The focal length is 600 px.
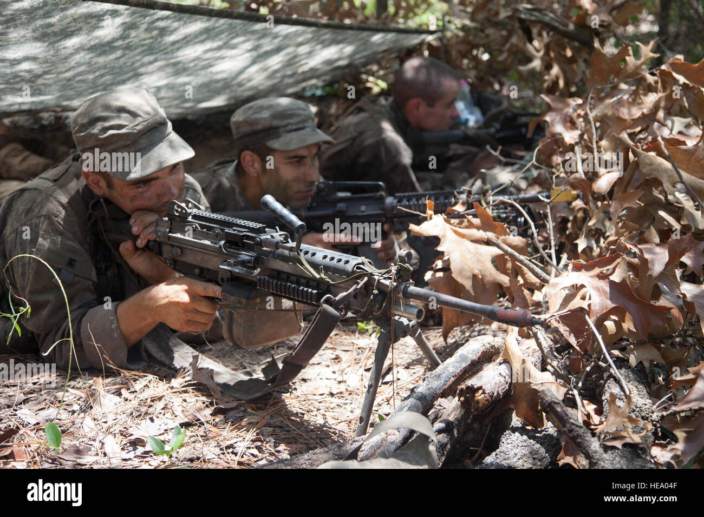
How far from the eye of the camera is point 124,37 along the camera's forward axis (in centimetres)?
397

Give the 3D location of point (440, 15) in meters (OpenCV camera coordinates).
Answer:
(1.38, -3.80, 9.35)

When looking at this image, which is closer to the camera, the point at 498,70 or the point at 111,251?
the point at 111,251

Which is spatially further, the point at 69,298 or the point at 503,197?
the point at 503,197

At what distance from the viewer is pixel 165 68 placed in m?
4.70

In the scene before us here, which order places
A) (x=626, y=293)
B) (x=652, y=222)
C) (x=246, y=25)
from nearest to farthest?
(x=626, y=293) < (x=652, y=222) < (x=246, y=25)

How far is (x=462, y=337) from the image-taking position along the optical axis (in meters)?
3.59

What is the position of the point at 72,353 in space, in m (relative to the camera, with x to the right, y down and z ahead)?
(-1.53, 0.52, 3.27)

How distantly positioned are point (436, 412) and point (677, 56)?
9.08ft

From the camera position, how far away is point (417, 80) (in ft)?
20.7

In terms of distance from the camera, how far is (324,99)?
7.06 metres

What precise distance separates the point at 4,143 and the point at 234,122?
2407 millimetres

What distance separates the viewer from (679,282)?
2459mm

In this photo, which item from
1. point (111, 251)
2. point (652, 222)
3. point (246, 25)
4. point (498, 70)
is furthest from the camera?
point (498, 70)

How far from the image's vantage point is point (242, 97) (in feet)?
18.3

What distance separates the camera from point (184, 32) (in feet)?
14.5

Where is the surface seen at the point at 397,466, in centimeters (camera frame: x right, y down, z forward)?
(15, 67, 191)

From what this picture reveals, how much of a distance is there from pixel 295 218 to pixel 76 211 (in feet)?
5.41

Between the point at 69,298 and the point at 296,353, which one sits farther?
the point at 69,298

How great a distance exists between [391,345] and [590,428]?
2.87 ft

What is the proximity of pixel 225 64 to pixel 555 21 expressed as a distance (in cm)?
360

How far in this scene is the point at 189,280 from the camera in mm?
3111

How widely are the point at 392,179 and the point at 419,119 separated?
1.06 meters
